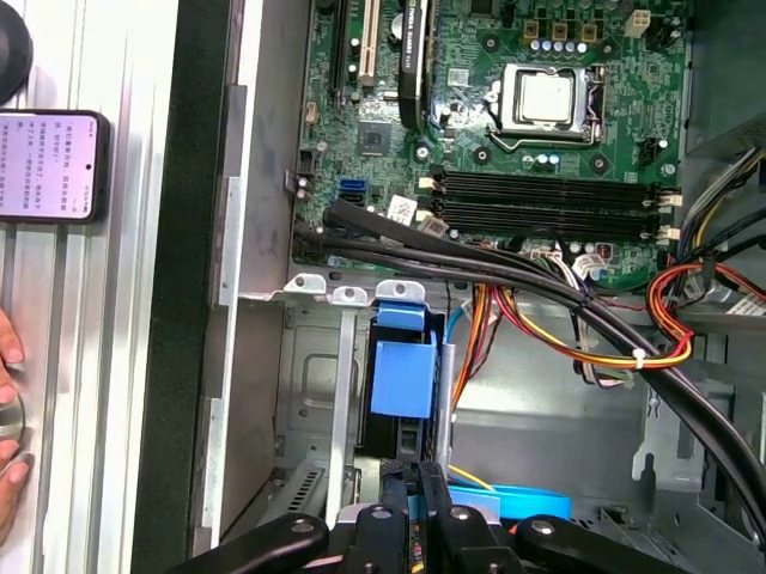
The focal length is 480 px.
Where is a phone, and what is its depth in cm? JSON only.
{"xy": [54, 150], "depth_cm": 32.8}
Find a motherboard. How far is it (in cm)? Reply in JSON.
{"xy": [504, 124], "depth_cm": 30.3}
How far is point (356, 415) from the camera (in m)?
0.18
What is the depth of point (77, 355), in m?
0.34
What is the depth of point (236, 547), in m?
0.10
